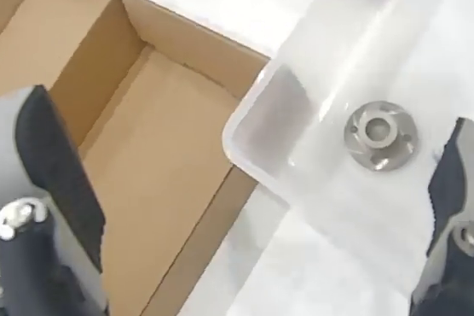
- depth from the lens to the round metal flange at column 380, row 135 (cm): 31.3
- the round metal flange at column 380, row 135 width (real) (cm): 5.5
